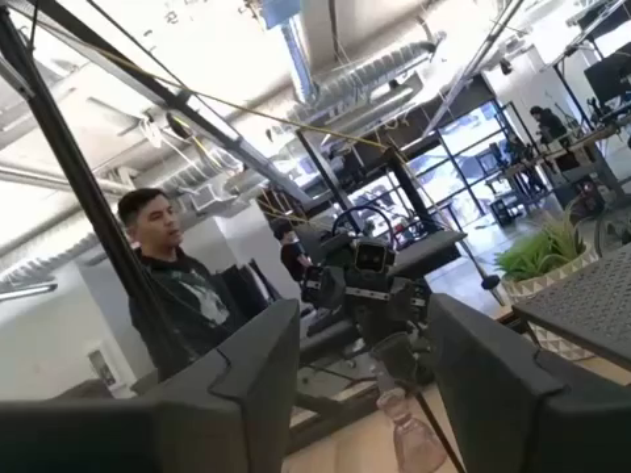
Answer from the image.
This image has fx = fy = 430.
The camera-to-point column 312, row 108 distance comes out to 15 ft.
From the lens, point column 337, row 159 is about 15 ft away.
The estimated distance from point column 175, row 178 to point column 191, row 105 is 6 ft.
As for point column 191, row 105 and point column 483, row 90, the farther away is point column 483, row 90.
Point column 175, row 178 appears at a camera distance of 15 ft.
